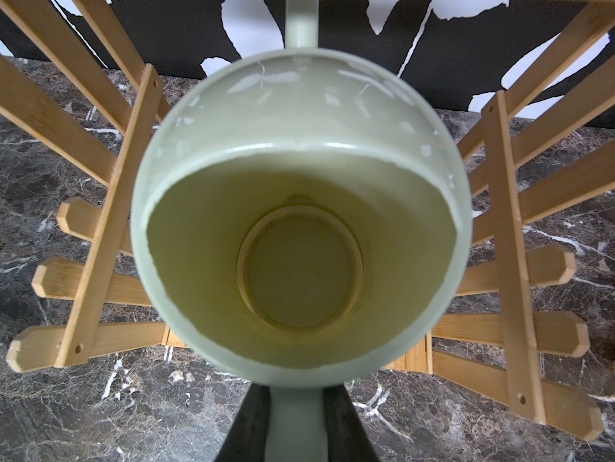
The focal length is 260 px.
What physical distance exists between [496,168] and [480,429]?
0.251 meters

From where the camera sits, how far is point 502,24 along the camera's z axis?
29.5cm

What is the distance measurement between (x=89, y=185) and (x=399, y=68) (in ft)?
1.424

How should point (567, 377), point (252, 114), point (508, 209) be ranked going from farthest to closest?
point (567, 377)
point (508, 209)
point (252, 114)

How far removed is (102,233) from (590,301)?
19.69 inches

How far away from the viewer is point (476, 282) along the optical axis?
8.58 inches

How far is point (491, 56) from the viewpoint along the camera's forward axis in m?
0.325

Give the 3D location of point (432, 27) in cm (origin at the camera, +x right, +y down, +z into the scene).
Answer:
(14.0, -21.2, 30.4)

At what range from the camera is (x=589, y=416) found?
0.129m

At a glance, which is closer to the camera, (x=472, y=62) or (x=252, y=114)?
(x=252, y=114)

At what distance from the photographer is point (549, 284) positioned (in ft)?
0.519

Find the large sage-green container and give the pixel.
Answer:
(300, 256)

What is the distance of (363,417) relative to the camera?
272 millimetres

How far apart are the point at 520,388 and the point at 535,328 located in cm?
3.5

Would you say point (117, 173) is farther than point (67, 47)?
Yes

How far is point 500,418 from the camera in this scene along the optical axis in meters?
0.279

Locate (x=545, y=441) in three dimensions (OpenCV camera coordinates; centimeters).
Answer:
(24.6, 20.4, 27.6)

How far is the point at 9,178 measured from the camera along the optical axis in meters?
0.325
